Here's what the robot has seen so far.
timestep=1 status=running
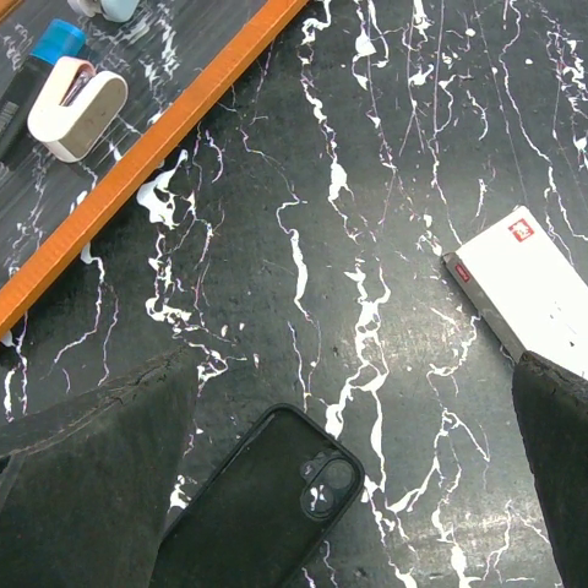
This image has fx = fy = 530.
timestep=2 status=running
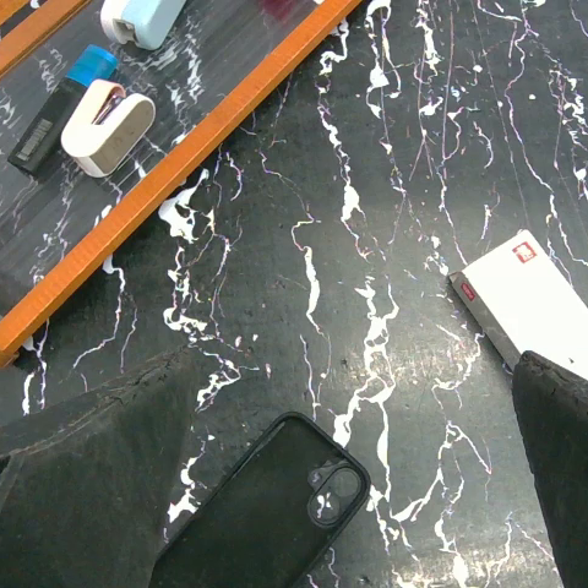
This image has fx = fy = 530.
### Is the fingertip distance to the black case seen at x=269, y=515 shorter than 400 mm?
Yes.

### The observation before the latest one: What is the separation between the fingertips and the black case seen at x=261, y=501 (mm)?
209 mm.

